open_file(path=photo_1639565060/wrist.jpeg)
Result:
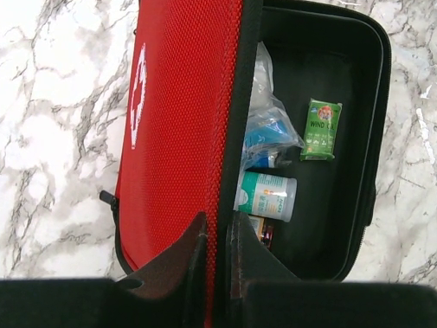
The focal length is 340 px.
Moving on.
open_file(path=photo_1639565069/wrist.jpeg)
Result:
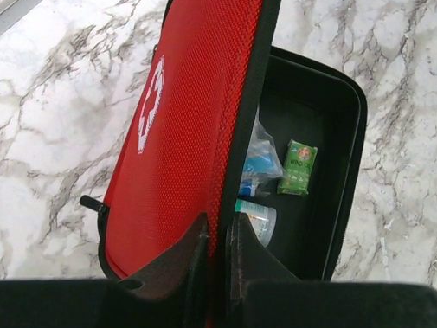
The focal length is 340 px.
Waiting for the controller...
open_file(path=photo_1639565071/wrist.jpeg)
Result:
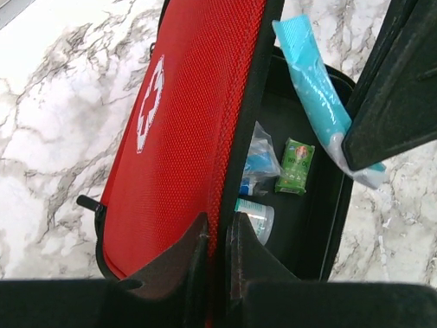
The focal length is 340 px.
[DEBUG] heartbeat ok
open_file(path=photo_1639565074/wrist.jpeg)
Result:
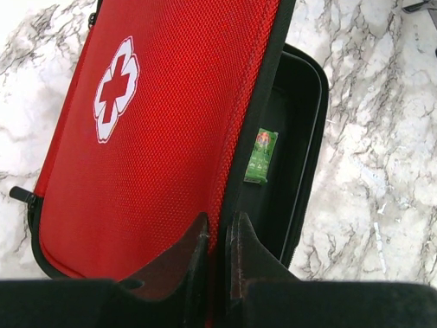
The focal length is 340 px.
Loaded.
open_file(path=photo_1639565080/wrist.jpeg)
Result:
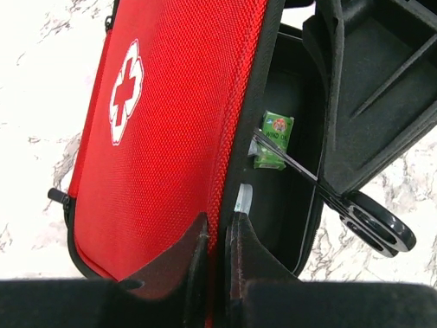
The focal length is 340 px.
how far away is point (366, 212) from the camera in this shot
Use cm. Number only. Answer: 13.8
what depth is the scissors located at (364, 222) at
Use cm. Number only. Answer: 14.8
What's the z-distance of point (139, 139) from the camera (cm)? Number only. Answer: 17.6
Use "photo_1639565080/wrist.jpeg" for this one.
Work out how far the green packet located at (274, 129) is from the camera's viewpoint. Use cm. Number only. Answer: 37.9
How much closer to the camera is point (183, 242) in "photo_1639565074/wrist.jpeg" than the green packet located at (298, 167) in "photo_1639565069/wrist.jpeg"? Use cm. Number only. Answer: 28.5
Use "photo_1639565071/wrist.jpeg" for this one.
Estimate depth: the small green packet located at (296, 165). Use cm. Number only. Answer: 39.2
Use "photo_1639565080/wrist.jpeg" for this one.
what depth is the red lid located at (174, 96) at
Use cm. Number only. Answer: 15.8
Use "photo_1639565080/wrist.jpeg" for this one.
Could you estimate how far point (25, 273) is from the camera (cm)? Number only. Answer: 37.5
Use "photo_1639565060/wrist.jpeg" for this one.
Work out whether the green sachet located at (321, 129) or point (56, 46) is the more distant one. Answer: point (56, 46)
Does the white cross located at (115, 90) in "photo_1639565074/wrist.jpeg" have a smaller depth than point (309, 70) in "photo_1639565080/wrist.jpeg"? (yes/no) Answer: yes
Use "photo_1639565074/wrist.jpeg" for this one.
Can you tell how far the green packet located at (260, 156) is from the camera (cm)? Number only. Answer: 35.9
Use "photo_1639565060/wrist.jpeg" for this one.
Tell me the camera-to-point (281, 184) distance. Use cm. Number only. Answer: 33.6
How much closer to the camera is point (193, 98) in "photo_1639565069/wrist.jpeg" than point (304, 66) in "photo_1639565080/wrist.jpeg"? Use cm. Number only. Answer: 20.5
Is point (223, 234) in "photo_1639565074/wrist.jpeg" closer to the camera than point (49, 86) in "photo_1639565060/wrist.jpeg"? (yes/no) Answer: yes
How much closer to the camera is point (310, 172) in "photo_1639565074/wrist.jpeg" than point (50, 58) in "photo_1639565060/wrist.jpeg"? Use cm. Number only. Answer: 11.4
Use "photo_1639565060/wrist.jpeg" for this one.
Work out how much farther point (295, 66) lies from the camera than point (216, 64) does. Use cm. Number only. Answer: 24.2
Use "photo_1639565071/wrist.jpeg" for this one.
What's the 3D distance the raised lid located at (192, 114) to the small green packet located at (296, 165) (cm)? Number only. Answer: 25.6
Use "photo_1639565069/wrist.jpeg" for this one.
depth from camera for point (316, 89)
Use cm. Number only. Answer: 39.0
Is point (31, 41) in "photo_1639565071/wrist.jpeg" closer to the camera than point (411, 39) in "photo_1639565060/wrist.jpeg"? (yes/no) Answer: no
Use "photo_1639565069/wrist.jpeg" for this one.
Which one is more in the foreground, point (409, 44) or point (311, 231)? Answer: point (311, 231)
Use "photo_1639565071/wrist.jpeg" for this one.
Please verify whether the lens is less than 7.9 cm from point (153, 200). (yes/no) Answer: no
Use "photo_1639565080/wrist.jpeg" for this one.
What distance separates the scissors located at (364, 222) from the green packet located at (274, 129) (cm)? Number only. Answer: 24.1
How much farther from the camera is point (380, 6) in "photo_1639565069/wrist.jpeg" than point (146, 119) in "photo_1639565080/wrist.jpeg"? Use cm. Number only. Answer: 31.2
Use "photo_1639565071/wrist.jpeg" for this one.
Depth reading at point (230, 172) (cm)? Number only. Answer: 13.0
